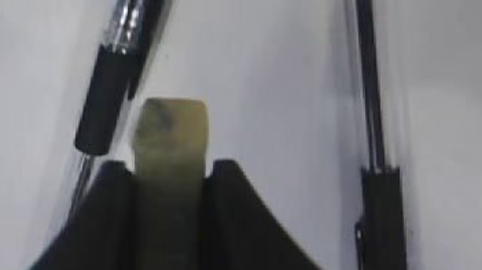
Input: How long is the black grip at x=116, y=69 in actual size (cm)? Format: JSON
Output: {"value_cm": 3}
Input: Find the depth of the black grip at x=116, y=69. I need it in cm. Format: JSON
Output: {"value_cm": 18}
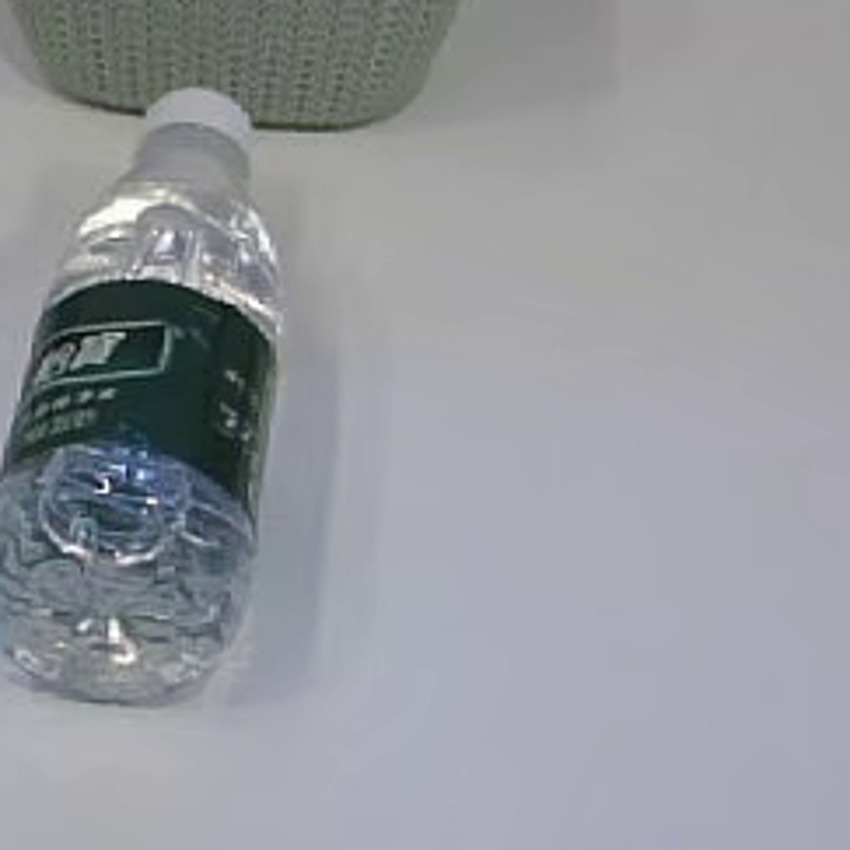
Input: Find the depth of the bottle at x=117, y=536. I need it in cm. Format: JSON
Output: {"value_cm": 35}
